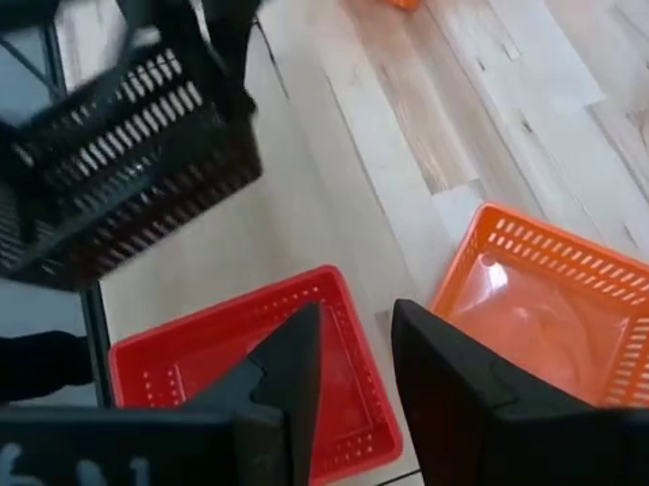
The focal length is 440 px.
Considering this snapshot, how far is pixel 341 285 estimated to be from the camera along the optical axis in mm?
270

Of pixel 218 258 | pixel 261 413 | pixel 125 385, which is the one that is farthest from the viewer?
pixel 218 258

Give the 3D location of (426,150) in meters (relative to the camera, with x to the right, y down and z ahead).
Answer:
(0.093, -0.085, 0.406)

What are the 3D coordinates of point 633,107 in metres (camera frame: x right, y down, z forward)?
(0.269, -0.118, 0.385)

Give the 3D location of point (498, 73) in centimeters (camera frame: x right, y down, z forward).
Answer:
(16.3, -15.9, 41.5)

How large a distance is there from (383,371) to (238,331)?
0.12 metres

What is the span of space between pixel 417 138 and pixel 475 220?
12.4 centimetres

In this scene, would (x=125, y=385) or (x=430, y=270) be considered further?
(x=430, y=270)

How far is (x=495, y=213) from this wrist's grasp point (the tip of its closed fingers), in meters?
0.25

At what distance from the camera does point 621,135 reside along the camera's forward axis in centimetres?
38.0

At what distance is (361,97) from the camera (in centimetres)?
43.2

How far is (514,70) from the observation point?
414 millimetres

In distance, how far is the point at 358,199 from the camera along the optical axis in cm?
40.3

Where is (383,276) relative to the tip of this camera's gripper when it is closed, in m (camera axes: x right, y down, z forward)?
(0.041, 0.010, 0.271)

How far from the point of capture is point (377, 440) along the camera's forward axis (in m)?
0.26

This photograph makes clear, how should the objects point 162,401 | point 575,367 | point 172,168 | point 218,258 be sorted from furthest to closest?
point 218,258
point 575,367
point 162,401
point 172,168

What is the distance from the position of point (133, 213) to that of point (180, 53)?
3.40 inches

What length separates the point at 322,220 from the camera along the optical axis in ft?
1.32

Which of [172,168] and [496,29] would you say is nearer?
[172,168]

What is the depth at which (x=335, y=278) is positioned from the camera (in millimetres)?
273

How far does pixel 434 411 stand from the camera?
0.255ft

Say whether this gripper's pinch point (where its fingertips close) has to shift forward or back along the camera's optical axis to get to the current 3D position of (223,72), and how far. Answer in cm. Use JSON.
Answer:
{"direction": "forward", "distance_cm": 12.9}

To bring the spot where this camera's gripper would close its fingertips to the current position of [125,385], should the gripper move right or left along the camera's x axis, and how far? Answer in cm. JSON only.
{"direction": "left", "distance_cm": 13.3}

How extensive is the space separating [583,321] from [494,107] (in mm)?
202

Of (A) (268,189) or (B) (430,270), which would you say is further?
(A) (268,189)

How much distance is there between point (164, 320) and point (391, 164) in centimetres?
25.0

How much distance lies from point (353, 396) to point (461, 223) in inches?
6.90
